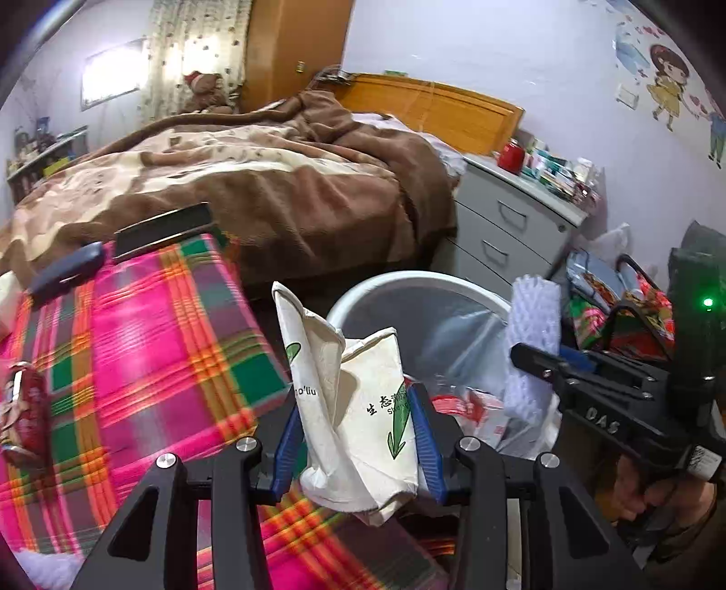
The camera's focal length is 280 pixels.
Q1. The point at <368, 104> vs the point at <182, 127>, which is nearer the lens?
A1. The point at <182, 127> is closer.

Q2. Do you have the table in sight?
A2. yes

